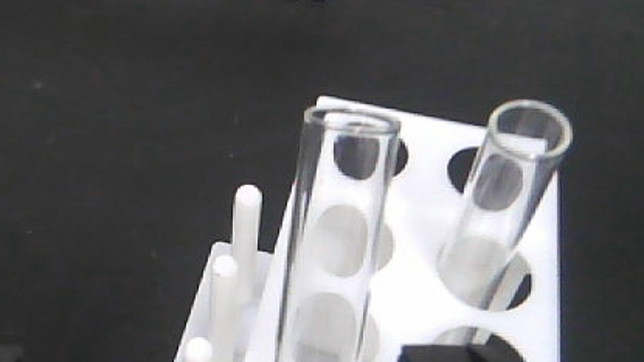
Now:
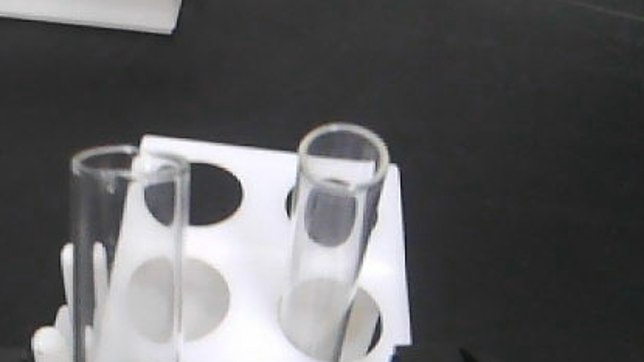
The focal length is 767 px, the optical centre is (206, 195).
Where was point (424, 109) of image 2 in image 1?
[568, 91]
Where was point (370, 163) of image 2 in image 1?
[543, 139]
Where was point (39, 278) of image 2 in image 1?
[197, 216]
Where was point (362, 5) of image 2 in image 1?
out of view
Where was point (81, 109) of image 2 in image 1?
[236, 65]
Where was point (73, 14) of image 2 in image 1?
out of view
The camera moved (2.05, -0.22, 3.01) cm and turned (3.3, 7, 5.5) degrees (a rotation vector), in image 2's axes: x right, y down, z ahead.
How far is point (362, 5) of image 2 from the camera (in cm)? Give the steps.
Same point in image 1: out of view, so can't triangulate
Depth ≈ 41.8 cm
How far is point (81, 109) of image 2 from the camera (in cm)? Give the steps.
Same point in image 1: (236, 65)
Lens distortion: small
Without the rotation = (236, 65) rotated by (-3.3, -7, -5.5) degrees = (132, 112)
Disparity in x = 132 − 81 = 51 px
Pixels from centre = 132 − 206 = -74 px
Depth = (focal length × move right − pixels from centre × move ahead) ÷ disparity = (767 × 2.05 − (-74) × 3.01) ÷ 51 = (1572.35 − (-222.74)) ÷ 51 = 1795.09 ÷ 51 = 35.2 cm
